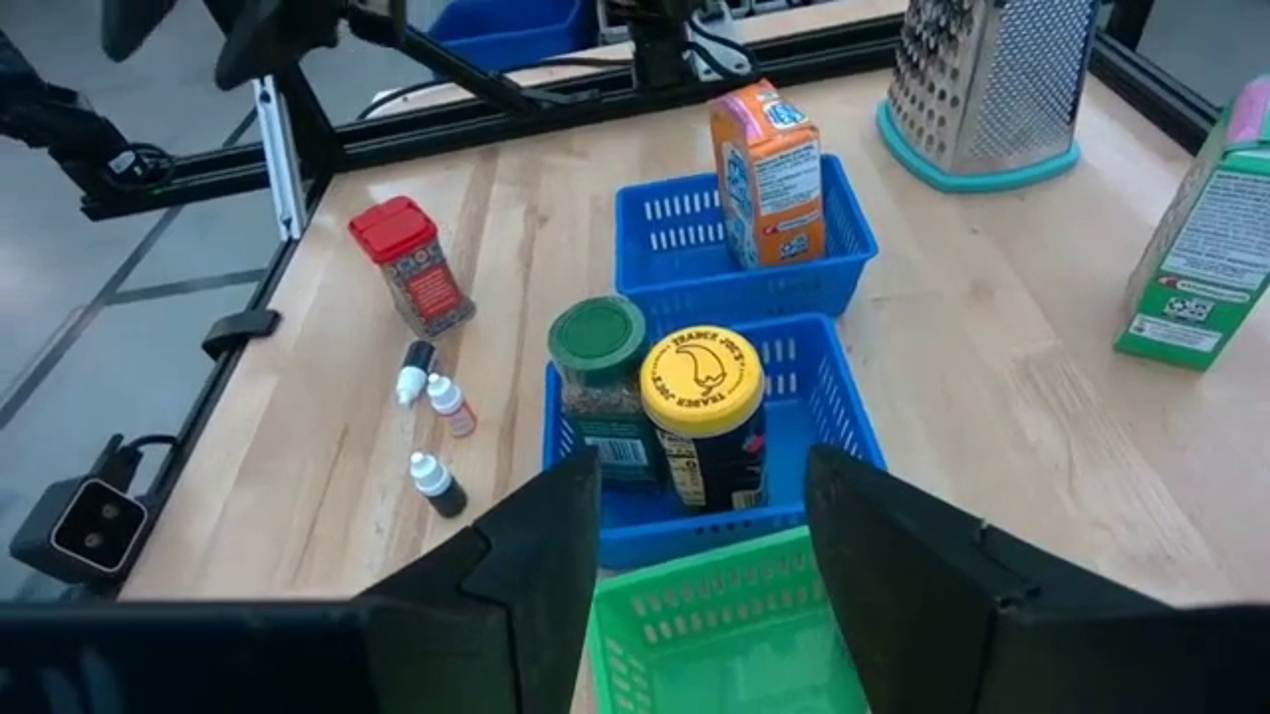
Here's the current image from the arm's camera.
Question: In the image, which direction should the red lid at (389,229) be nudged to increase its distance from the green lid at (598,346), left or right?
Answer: Left

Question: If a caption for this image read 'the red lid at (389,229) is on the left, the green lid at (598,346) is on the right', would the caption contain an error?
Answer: No

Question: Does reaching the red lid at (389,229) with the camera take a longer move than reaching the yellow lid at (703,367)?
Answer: Yes

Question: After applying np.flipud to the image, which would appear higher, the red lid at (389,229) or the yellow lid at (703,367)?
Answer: The yellow lid

